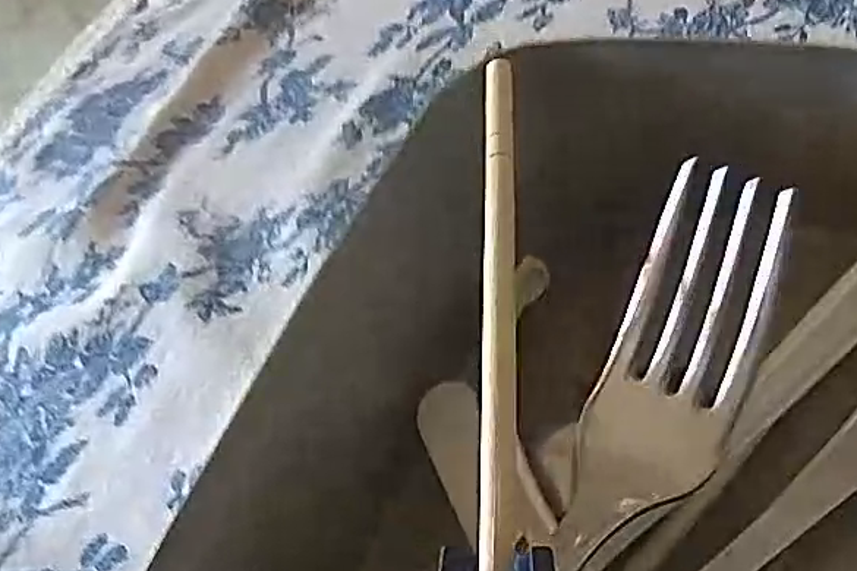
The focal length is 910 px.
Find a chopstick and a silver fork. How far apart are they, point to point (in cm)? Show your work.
Chopstick: at (495, 463), depth ~ 13.6 cm
Silver fork: at (658, 416), depth ~ 15.4 cm
Offset in the image plane ~ 2.9 cm
Depth offset = 15.4 - 13.6 = 1.8 cm
Distance = sqrt(offset in the image plane**2 + depth offset**2) = sqrt(2.9**2 + 1.8**2) = 3.4 cm
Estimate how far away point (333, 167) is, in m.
0.279
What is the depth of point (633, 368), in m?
0.158
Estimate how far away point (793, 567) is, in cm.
15.7
